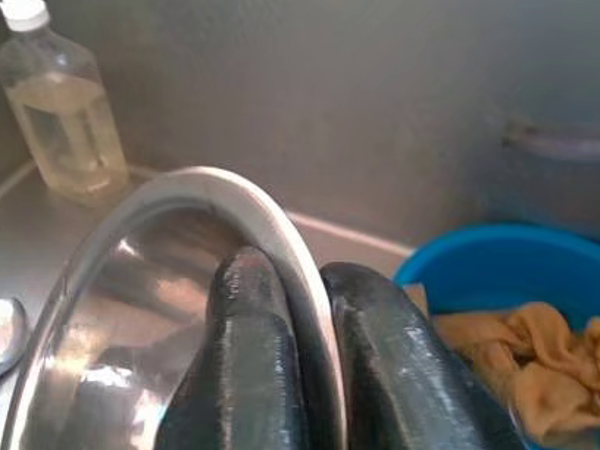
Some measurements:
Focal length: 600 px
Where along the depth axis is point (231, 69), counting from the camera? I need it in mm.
416mm
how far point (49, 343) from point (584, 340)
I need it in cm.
31.7cm
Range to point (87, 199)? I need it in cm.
50.1cm
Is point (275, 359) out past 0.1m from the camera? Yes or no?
No
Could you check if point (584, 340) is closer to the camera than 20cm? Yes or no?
No
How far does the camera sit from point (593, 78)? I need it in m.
0.322m
